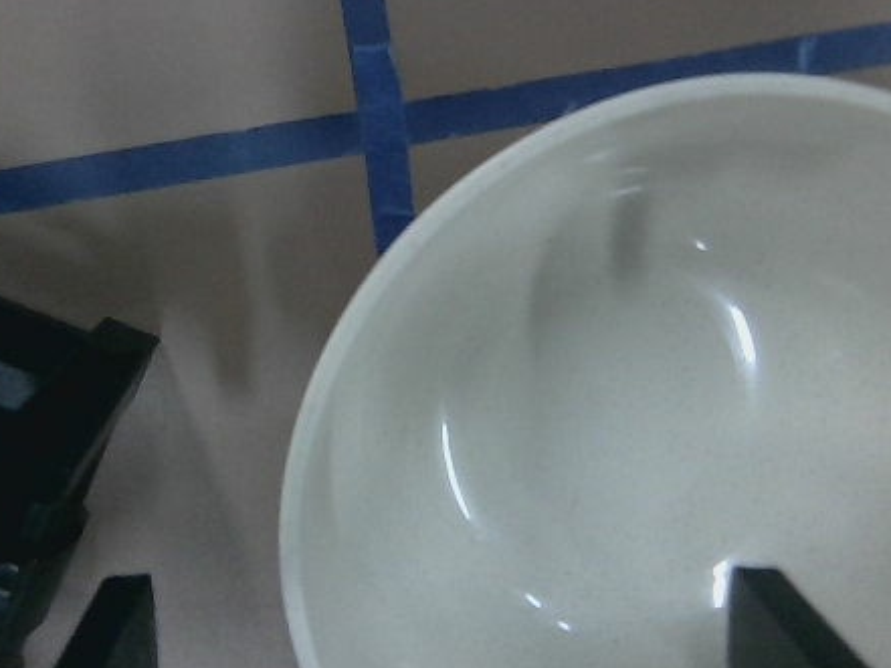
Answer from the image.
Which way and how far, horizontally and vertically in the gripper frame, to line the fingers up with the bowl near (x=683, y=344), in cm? The gripper should go 6.2 cm right and 3.0 cm up.
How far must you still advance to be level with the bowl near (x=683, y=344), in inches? About 2.5 in, forward only.
